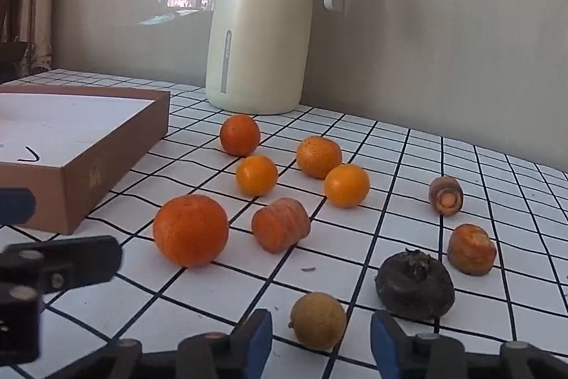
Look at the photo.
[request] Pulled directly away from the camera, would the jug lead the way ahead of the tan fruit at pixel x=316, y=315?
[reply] yes
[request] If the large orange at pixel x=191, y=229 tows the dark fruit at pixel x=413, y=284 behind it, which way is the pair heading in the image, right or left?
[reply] left
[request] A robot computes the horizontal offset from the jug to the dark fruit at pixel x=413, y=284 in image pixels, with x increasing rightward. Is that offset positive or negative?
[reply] positive
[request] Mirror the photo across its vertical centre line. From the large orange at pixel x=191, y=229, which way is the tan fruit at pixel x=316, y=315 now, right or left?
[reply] left
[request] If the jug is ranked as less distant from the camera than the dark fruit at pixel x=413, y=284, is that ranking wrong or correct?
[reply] wrong
